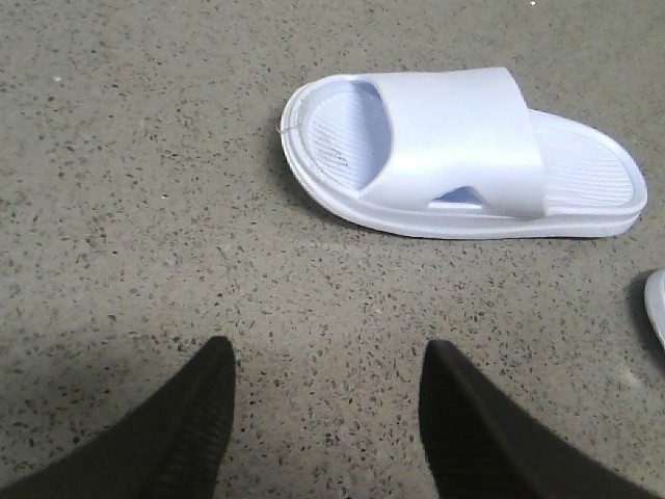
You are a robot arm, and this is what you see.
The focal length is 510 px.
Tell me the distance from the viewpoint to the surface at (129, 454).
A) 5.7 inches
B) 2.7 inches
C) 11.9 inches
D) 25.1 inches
B) 2.7 inches
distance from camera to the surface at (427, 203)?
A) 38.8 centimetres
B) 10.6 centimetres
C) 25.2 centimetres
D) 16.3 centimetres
C) 25.2 centimetres
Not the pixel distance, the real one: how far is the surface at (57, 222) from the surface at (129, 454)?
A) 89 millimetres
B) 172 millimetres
B) 172 millimetres
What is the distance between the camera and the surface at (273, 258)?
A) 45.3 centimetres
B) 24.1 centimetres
B) 24.1 centimetres
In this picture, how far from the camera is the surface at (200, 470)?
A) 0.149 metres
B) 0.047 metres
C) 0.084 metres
C) 0.084 metres
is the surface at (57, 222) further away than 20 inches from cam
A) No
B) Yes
A) No
